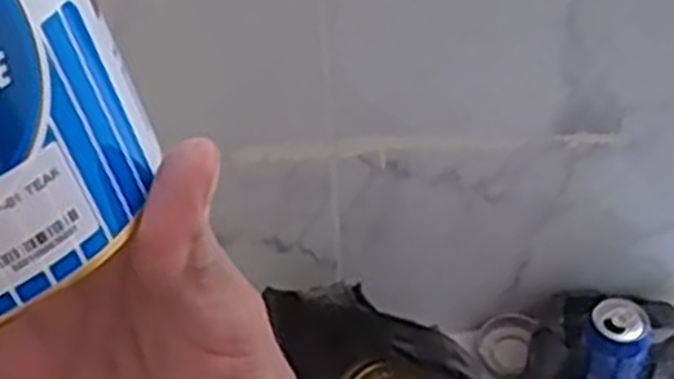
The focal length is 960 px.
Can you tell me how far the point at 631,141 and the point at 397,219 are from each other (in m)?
0.27

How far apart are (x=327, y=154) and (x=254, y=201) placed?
0.08 metres

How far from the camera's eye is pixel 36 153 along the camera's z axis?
220 millimetres

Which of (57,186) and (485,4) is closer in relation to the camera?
(57,186)

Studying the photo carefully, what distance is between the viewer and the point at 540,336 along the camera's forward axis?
0.95 meters

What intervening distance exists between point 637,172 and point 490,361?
0.25 m

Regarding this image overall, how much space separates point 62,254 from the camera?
0.751ft

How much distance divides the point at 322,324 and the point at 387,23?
28.7 cm

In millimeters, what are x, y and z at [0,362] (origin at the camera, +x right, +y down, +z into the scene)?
(-103, 53, 298)

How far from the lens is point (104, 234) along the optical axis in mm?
237

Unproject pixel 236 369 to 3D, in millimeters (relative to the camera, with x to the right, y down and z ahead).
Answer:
(-29, 52, 277)

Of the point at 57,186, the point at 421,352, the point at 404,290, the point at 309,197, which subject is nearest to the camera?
the point at 57,186

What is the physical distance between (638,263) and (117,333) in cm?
85.8

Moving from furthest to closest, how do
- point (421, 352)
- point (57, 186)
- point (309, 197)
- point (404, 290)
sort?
point (404, 290) → point (309, 197) → point (421, 352) → point (57, 186)

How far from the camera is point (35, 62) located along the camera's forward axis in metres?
0.22

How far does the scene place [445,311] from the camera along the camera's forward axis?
983mm

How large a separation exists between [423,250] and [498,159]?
122mm

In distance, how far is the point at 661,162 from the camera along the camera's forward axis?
3.211 feet

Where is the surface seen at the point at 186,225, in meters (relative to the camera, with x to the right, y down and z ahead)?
(-0.038, 0.009, 0.247)

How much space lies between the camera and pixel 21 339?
11.77 inches

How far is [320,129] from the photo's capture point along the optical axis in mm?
799

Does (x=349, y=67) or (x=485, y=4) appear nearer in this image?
(x=485, y=4)
